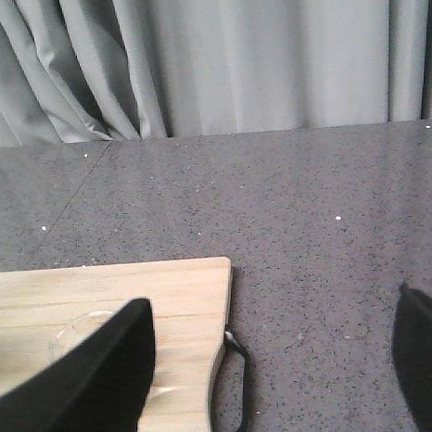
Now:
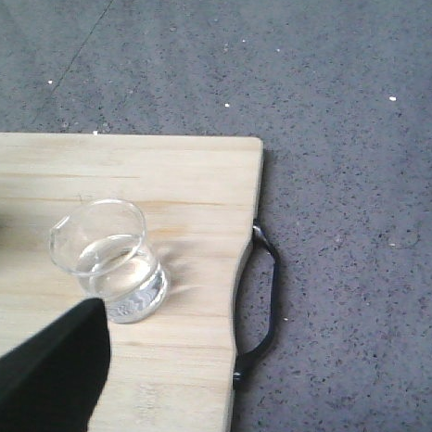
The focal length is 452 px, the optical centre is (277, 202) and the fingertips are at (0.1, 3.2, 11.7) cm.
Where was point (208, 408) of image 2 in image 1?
out of view
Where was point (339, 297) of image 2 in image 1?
[304, 387]
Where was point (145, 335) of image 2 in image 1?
out of view
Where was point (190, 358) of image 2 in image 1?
out of view
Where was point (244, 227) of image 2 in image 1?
[216, 332]
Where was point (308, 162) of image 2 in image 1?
[271, 274]
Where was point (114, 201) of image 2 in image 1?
[106, 312]
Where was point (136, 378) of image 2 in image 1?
out of view
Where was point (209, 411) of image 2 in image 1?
out of view
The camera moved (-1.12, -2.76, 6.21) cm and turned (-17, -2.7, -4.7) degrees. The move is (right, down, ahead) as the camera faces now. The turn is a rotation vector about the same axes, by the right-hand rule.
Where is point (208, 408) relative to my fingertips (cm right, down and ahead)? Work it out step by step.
Same point in image 1: out of view, so can't triangulate
Depth ~ 23.5 cm
Right of the camera = (x - centre x) * depth / focal length = (208 - 277) * 23.5 / 452 = -3.6 cm
Down from the camera = (y - centre y) * depth / focal length = (408 - 202) * 23.5 / 452 = 10.7 cm
From the fingertips = (right, down, depth) - fingertips = (-3.6, 10.7, 23.5) - (0.1, 3.2, 11.7) = (-3.7, 7.5, 11.8) cm
Between the fingers? no
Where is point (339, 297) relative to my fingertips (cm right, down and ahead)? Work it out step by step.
Same point in image 1: (304, 387)
Lens distortion: small
Corrected for the turn = (304, 387) rotated by (17, 2.7, 4.7) degrees = (314, 246)
Parallax in y = 246 - 297 = -51 px
Pixels from centre = 246 - 202 = 44 px
Depth = (focal length * move down - pixels from centre * move ahead) / parallax = (452 * (-2.76) - 44 * 6.21) / (-51) = (-1247.52 - 273.24) / (-51) = -1520.76 / (-51) = 29.8 cm
Right of the camera = (x - centre x) * depth / focal length = (339 - 277) * 29.8 / 452 = 4.1 cm
Down from the camera = (y - centre y) * depth / focal length = (297 - 202) * 29.8 / 452 = 6.3 cm
From the fingertips = (right, down, depth) - fingertips = (4.1, 6.3, 29.8) - (0.1, 3.2, 11.7) = (4.0, 3.1, 18.1) cm
Between the fingers? no
